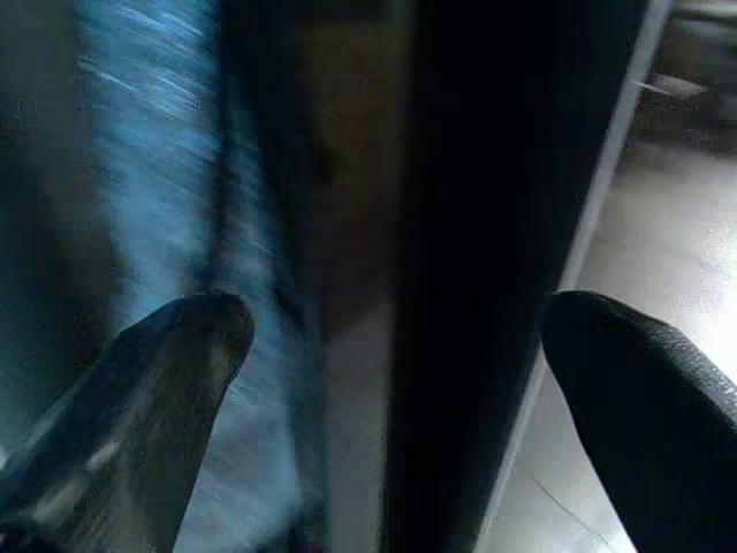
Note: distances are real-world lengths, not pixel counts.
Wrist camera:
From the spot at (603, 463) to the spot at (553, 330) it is 0.027 metres.
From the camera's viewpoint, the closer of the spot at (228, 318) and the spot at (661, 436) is the spot at (661, 436).
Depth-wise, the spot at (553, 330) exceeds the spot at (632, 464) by 0.024 metres.
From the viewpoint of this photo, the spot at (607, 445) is 0.078 metres away.
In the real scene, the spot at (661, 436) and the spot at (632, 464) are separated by 0.009 metres, point to point.
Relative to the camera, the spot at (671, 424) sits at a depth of 0.065 metres.
